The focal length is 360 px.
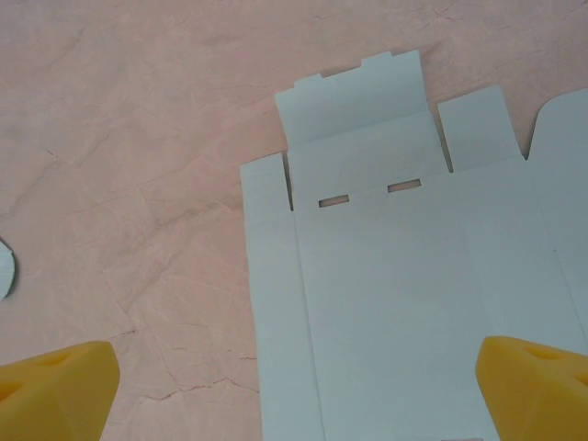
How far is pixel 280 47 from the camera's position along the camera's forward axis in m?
0.286

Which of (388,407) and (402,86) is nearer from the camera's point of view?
(388,407)

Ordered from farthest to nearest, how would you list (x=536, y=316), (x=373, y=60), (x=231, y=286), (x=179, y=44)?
(x=179, y=44) → (x=231, y=286) → (x=373, y=60) → (x=536, y=316)

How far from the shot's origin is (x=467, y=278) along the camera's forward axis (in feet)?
0.668

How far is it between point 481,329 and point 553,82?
0.503ft

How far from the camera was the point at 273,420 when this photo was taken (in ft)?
0.718

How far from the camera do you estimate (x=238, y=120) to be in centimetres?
28.1

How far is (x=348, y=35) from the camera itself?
0.268m

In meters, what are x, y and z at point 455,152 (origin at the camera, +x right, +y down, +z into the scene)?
(0.102, -0.042, 0.221)

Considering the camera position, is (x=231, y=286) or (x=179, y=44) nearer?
(x=231, y=286)

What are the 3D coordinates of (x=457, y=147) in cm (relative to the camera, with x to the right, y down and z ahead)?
(10.3, -4.5, 22.0)

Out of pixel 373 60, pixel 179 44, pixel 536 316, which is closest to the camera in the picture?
pixel 536 316

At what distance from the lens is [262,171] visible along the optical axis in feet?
0.860

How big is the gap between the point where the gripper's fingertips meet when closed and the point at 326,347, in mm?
135

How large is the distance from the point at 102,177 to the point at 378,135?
23.6 cm

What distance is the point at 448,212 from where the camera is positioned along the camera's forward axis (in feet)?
0.706

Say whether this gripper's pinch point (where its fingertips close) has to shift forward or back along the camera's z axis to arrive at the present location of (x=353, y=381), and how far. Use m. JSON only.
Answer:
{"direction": "forward", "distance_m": 0.117}

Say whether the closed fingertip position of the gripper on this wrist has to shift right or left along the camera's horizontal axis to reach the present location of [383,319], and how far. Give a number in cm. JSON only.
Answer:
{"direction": "right", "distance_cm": 5.4}

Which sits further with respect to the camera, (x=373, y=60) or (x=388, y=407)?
(x=373, y=60)

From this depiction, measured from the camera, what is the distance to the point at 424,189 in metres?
0.222

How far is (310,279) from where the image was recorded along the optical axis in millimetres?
232

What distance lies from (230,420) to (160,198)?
16.9 cm

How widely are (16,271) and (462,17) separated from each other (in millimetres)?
412

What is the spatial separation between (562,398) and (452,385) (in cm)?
14.6

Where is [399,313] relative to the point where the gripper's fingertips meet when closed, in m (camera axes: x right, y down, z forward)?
(0.063, 0.019, 0.118)

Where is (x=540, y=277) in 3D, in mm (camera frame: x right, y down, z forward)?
(135, 30, 193)
